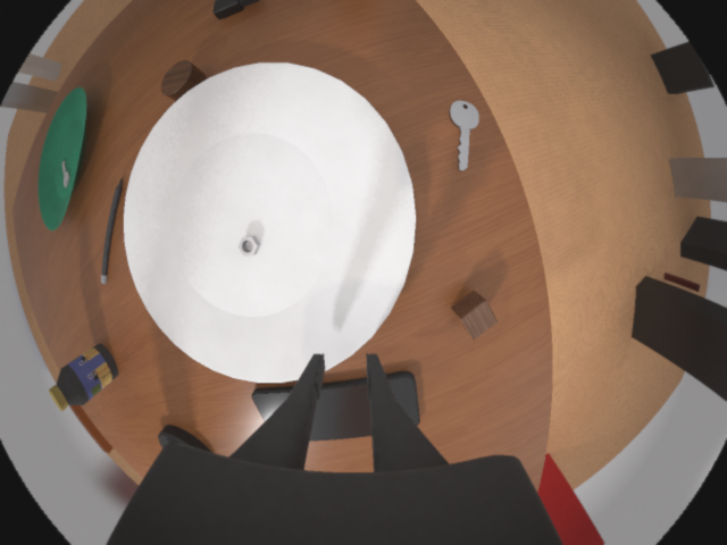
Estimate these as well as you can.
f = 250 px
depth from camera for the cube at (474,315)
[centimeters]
It's 15.5 centimeters away.
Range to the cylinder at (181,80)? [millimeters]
It's 110 millimeters away.
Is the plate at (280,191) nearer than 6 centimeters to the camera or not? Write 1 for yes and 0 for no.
0
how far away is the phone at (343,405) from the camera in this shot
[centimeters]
Somewhere near 18.9 centimeters.
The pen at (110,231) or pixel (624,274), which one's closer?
Looks like the pen at (110,231).
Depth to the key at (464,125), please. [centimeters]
About 14.3 centimeters.
